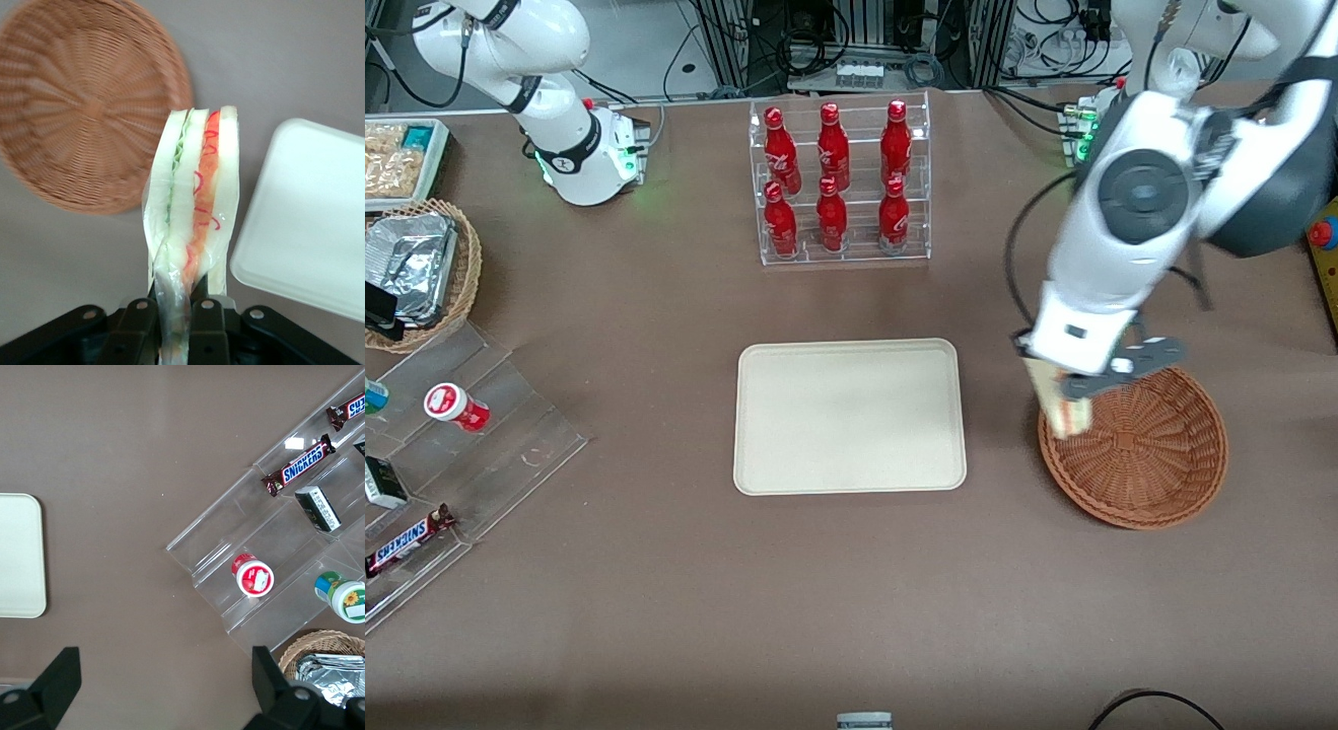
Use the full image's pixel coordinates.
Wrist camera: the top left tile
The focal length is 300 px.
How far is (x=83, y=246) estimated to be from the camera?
1.664ft

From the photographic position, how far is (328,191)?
41.5 cm

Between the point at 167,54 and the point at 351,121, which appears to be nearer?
the point at 167,54

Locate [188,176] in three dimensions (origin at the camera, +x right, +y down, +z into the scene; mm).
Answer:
(3, -3, 161)

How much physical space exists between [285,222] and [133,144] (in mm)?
255

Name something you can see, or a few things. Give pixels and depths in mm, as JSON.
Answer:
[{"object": "sandwich", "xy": [192, 205], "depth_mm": 152}]

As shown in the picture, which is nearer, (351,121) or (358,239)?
(351,121)

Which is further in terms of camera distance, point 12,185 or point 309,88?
point 12,185

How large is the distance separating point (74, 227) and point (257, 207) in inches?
11.82

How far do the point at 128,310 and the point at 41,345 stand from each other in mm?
31

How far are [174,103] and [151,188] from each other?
0.264 meters

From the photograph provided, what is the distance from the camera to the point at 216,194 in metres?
0.156

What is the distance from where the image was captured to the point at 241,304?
1.572 ft

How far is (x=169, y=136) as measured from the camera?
184 millimetres

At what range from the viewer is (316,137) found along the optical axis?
1.324ft

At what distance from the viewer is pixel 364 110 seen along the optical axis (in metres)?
0.387

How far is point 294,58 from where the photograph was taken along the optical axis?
0.391 metres

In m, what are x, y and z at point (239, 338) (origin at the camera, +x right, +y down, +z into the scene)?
(0.021, 0.057, 0.104)
